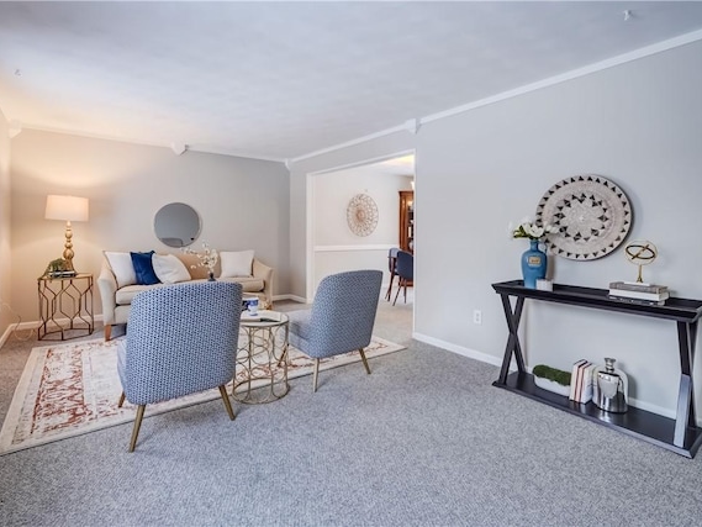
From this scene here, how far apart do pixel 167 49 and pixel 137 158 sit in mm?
2922

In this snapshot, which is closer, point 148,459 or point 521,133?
point 148,459

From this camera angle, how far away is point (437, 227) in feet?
12.8

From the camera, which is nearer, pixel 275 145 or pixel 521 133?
pixel 521 133

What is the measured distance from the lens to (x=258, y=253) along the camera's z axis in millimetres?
6107

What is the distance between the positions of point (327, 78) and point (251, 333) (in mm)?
1920

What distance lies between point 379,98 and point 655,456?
9.92 feet

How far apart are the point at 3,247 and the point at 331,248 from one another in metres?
4.19

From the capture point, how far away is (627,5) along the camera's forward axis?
6.75 ft

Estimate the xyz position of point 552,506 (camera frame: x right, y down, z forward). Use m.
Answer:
(0.84, 1.01, 1.70)

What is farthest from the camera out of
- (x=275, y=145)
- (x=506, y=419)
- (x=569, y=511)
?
(x=275, y=145)

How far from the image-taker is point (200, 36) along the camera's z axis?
7.71 feet

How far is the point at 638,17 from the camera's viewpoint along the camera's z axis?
7.12 feet

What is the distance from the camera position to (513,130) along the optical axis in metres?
3.24

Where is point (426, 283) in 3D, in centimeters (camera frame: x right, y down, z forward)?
(75, 20, 403)

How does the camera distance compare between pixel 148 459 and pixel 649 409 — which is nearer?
pixel 148 459

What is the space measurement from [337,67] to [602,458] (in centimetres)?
280

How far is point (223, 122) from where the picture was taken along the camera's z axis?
13.7 feet

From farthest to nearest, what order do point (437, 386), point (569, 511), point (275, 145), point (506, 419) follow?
point (275, 145) > point (437, 386) > point (506, 419) > point (569, 511)

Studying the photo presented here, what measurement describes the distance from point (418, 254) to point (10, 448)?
333cm

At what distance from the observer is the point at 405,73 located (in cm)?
290

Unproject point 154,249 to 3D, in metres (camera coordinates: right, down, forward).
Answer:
(-2.51, -0.18, 5.17)

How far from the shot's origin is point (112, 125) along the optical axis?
4.28 meters
